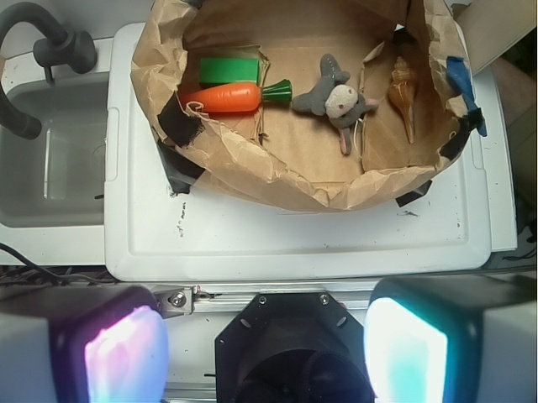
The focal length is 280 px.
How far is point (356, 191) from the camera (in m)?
0.167
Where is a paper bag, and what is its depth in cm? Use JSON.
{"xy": [277, 180], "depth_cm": 16.8}
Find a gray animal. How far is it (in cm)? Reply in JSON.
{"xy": [335, 102], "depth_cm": 25.2}
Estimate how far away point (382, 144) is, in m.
0.284
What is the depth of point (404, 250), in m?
0.281
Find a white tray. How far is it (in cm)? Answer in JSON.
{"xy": [294, 243], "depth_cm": 28.5}
